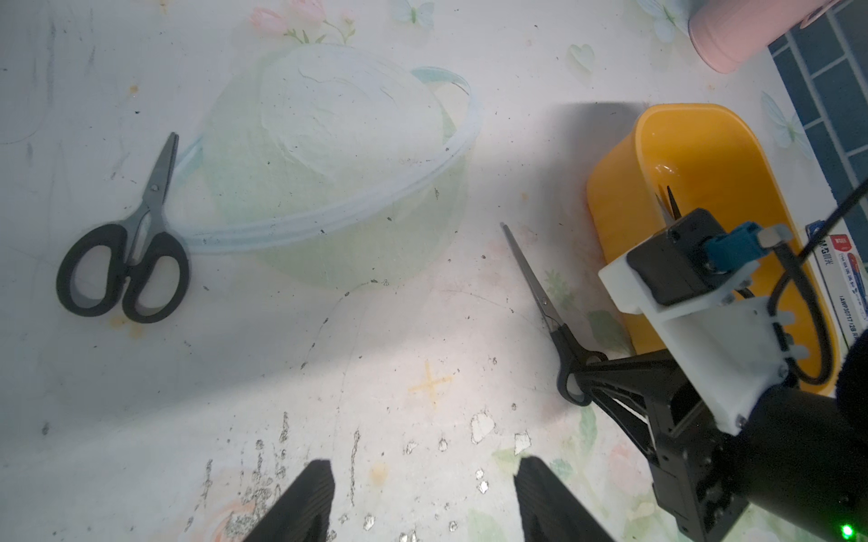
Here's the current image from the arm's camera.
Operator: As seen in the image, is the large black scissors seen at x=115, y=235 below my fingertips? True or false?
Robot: false
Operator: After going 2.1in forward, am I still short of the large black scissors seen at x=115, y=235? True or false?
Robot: true
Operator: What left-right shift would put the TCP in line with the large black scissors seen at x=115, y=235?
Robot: left by 7.1in
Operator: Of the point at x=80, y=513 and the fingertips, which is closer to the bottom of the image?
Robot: the point at x=80, y=513
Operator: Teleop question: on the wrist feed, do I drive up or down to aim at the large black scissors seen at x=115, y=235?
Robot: up
